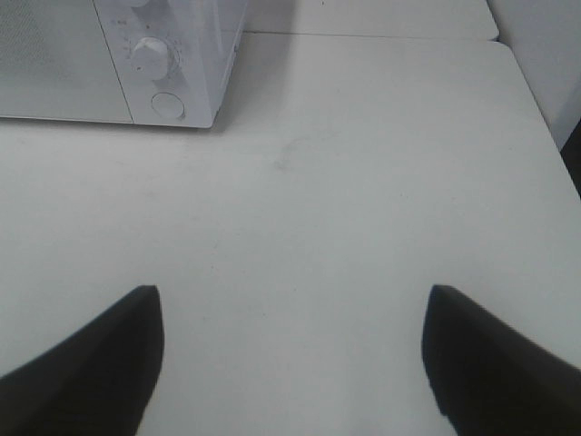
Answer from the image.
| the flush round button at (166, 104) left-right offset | left 12.8 cm |
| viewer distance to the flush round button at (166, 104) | 50.3 cm |
